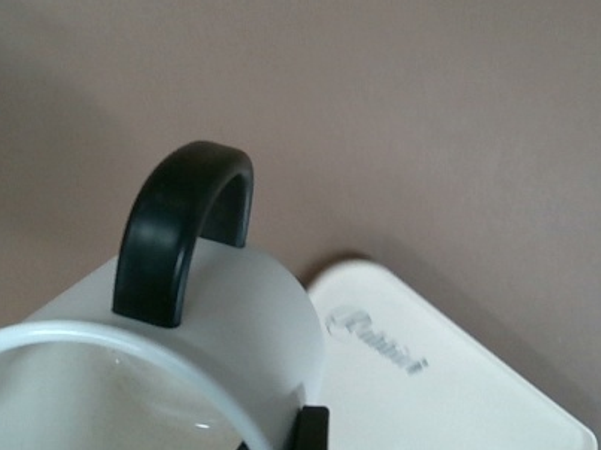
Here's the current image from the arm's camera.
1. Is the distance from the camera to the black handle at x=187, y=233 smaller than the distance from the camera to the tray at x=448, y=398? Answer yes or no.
yes
